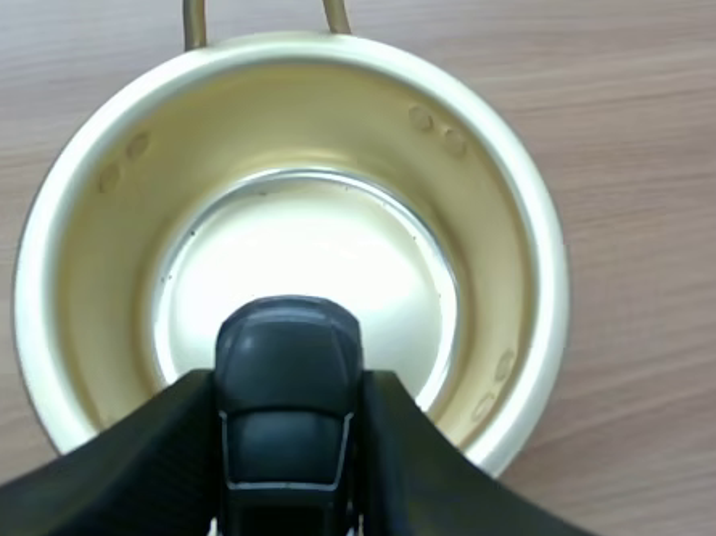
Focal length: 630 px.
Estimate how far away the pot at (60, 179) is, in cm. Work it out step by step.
Real size ≈ 16.1 cm
Opposite edges: (42, 186), (556, 213)
Apparent size = √((556 - 42)² + (213 - 186)²) = 515 px
Distance from the camera = focal length · real size / apparent size = 630 · 16.1 / 515 = 19.7 cm
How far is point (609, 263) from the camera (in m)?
0.266
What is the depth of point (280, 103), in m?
0.227
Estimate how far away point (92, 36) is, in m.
0.293
